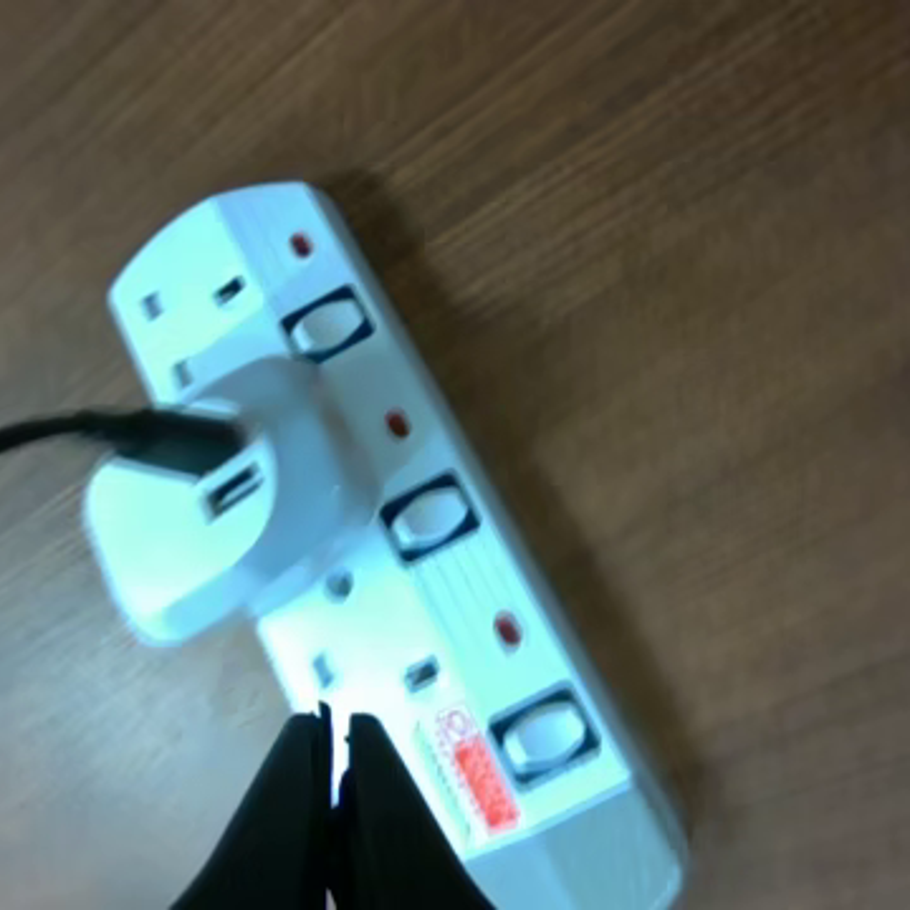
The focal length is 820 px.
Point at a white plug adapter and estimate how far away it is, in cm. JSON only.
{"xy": [218, 542], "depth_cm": 17.0}
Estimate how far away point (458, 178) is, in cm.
21.3
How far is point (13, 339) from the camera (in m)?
0.28
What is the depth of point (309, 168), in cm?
23.3
